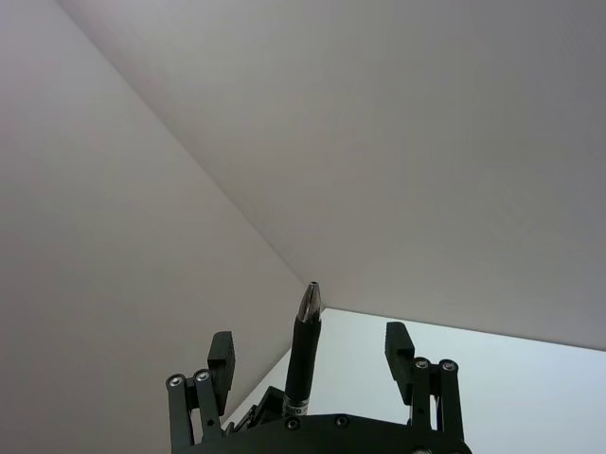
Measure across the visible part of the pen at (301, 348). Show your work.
Actual size ≈ 1.1 cm
Edges: (292, 347), (316, 350)
Size in the image = √((316 - 292)² + (350 - 347)²) = 24 px
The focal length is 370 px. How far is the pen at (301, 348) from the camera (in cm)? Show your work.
Depth = focal length · actual size / size in the image = 370 · 1.1 / 24 = 17.0 cm
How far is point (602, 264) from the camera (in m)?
0.294
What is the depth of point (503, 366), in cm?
42.6
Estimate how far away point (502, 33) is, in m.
0.226
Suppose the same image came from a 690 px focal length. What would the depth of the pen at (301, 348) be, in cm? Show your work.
Depth = focal length · actual size / size in the image = 690 · 1.1 / 24 = 31.6 cm
